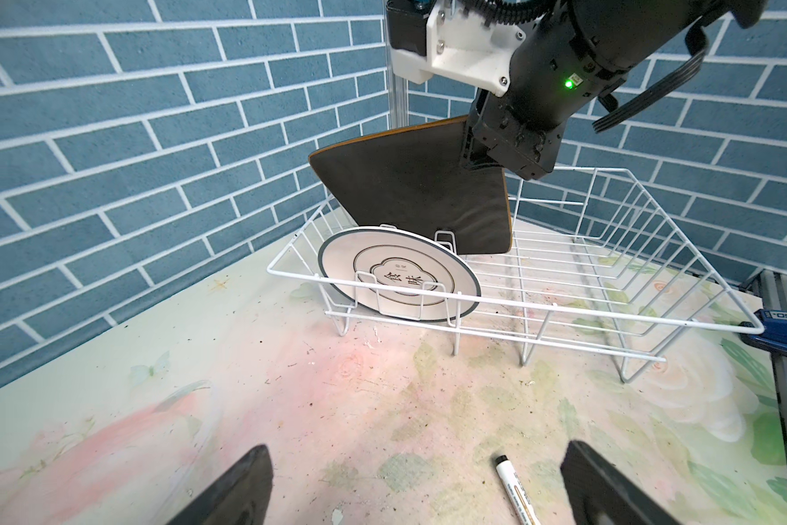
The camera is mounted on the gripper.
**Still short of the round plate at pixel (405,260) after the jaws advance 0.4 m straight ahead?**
no

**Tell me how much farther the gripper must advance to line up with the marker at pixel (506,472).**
105 mm

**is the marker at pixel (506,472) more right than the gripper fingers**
yes

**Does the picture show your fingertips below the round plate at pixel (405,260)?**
yes

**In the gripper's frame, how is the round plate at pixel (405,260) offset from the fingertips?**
left: 8 mm; down: 35 mm; forward: 230 mm

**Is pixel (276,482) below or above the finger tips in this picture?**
below

